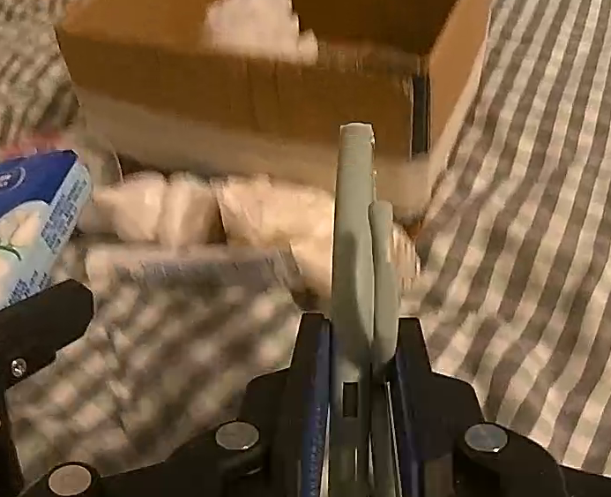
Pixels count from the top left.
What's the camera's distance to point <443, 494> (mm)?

68 millimetres.

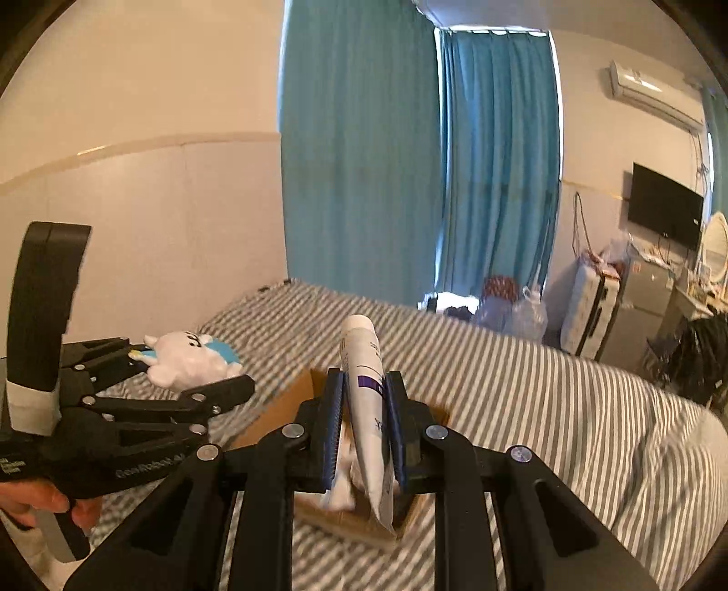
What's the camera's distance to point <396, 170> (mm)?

1403 millimetres.

